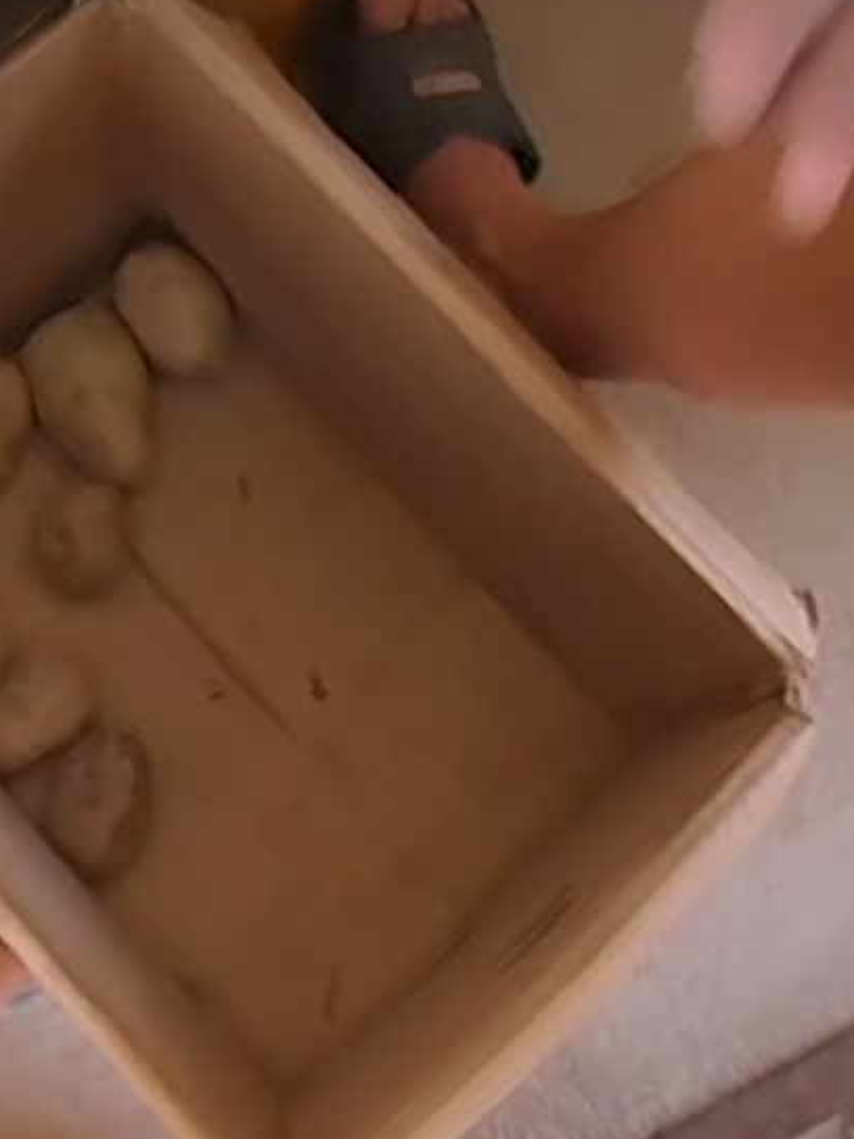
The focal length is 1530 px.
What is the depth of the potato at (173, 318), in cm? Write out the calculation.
Edge pixels: (136, 247), (216, 369)
Real size ≈ 7.7 cm
Size in pixels = √((216 − 136)² + (369 − 247)²) = 146 px
Depth = focal length × real size ÷ size in pixels = 1530 × 7.7 ÷ 146 = 80.7 cm
